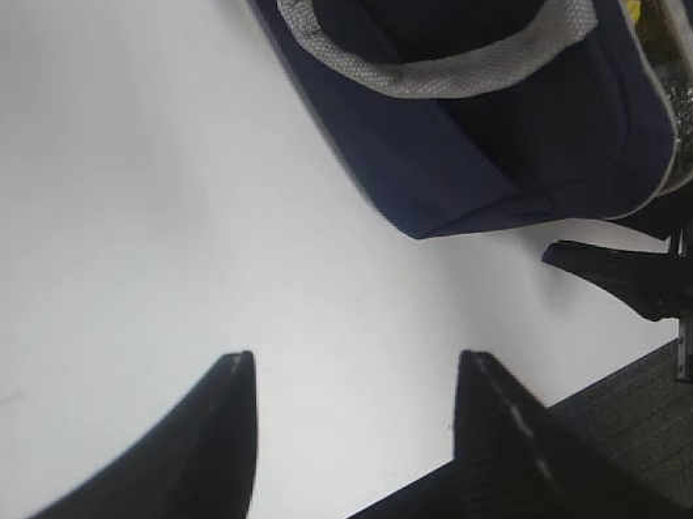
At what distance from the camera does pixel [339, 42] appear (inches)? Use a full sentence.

Pixel [339, 42] lies at roughly 11.4 in from the camera.

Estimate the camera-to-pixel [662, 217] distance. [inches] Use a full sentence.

The estimated depth of pixel [662, 217] from the camera is 13.9 in.

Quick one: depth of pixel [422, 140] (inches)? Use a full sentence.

In camera coordinates, pixel [422, 140] has a depth of 12.7 in.

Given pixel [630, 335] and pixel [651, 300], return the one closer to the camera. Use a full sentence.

Of pixel [630, 335] and pixel [651, 300], the shallower in depth is pixel [651, 300].

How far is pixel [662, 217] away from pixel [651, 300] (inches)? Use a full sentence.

The Euclidean distance from pixel [662, 217] to pixel [651, 300] measures 2.0 in.

